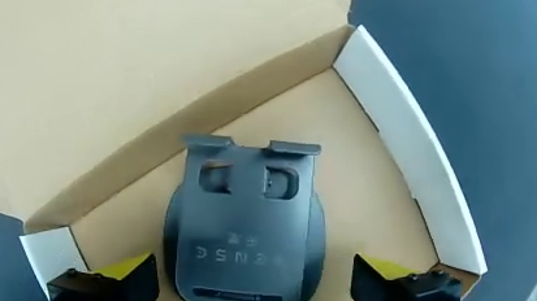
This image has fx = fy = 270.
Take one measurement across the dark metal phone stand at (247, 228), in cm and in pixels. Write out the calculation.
Physical size ≈ 8.7 cm
Endpoints: (164, 228), (324, 228)
Size in pixels = 324 - 164 = 160 px
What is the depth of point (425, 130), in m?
0.11
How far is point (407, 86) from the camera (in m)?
0.15
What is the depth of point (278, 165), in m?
0.12
